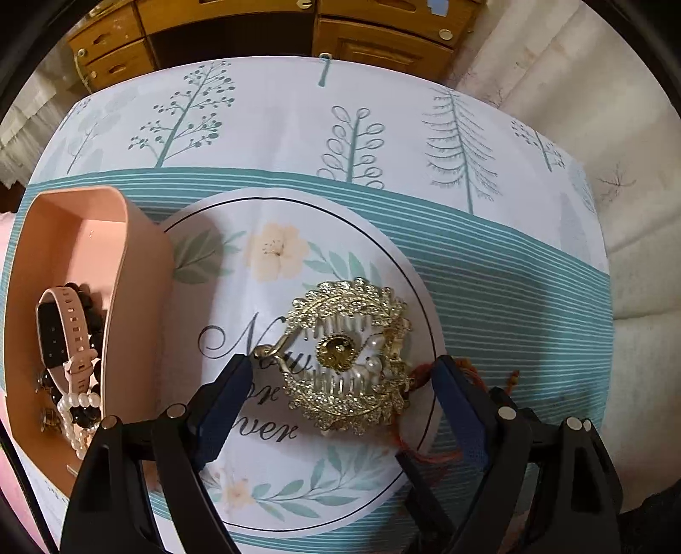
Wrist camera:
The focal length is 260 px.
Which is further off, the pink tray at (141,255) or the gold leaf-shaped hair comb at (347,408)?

gold leaf-shaped hair comb

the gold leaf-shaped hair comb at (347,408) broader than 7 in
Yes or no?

No.

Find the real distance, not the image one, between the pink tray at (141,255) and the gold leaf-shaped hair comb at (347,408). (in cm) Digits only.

11.5

